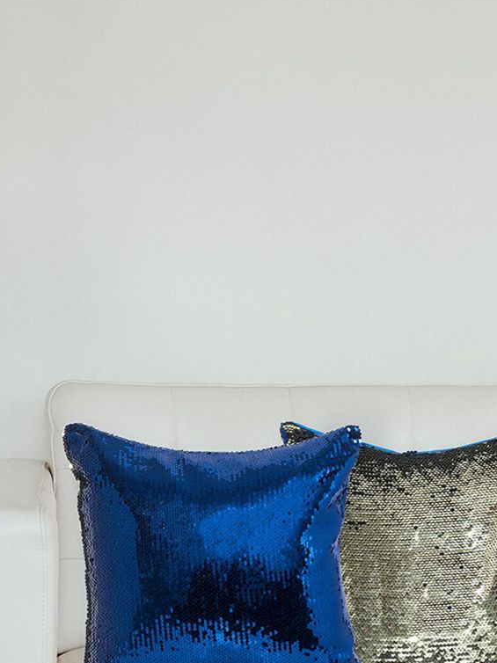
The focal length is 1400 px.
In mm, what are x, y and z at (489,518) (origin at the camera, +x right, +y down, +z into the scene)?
(361, 280, 2108)

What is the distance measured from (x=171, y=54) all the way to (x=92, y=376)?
0.65 m

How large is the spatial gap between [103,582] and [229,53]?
4.08 ft

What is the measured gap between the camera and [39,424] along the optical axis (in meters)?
2.78

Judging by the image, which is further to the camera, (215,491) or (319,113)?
(319,113)

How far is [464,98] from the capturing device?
2.84 m

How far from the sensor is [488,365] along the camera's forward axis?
2836 mm

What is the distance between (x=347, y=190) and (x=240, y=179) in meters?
0.21

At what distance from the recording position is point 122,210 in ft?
9.18

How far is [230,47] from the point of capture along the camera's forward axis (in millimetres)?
2808

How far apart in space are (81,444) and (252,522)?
0.95 feet

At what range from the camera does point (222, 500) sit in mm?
1959

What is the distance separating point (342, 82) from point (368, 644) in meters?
1.24

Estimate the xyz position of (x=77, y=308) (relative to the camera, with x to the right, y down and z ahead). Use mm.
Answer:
(-339, -46, 2789)

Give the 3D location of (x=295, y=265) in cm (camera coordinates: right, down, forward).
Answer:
(9, -13, 282)

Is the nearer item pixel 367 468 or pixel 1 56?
pixel 367 468

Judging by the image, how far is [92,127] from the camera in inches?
110

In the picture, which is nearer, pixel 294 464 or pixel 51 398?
pixel 294 464

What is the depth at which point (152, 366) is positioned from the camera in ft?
9.16

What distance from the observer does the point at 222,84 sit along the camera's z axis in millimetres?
2812

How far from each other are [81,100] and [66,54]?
0.09 metres
